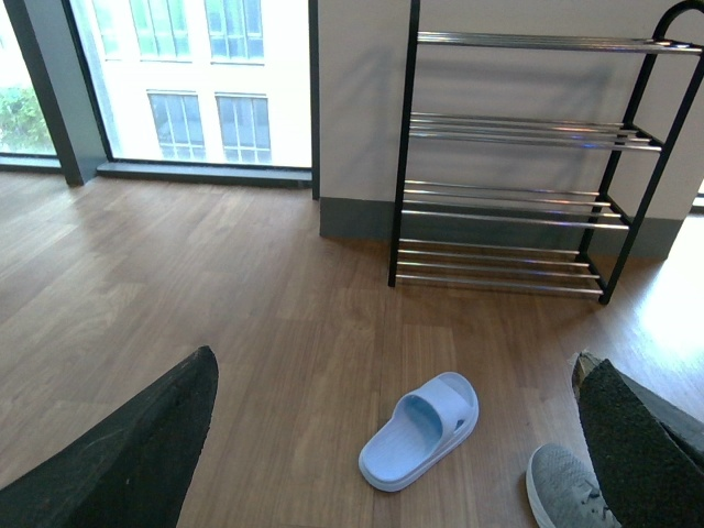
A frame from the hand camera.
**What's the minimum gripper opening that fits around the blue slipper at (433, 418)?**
10 centimeters

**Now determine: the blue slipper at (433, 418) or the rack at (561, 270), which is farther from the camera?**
The rack

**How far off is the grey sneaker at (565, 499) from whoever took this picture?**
55 centimeters

